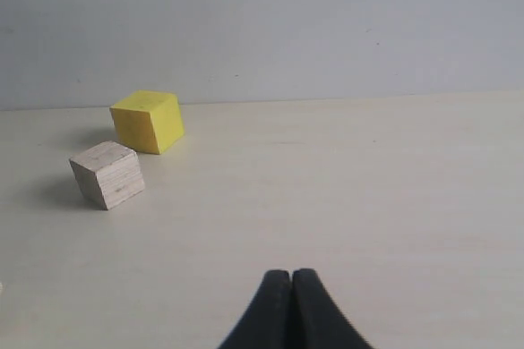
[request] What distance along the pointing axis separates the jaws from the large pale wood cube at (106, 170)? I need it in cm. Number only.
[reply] 33.2
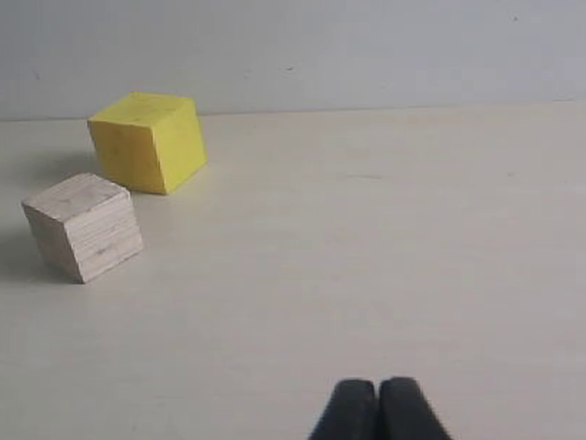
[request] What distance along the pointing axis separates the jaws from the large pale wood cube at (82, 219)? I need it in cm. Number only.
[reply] 33.2
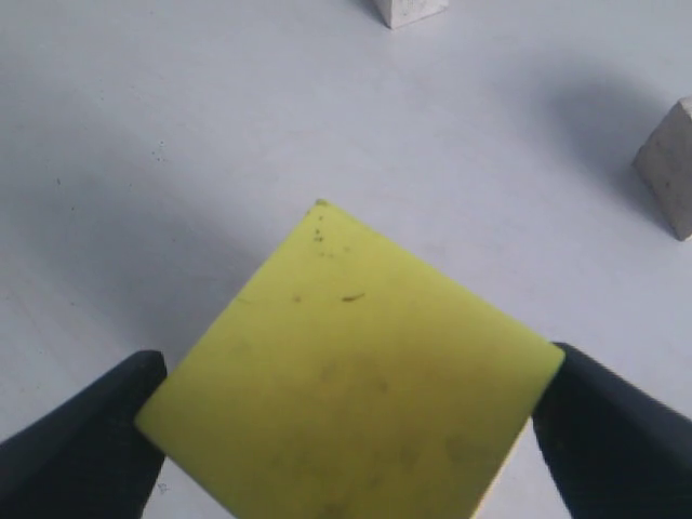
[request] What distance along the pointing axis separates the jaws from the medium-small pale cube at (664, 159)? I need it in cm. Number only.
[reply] 14.7
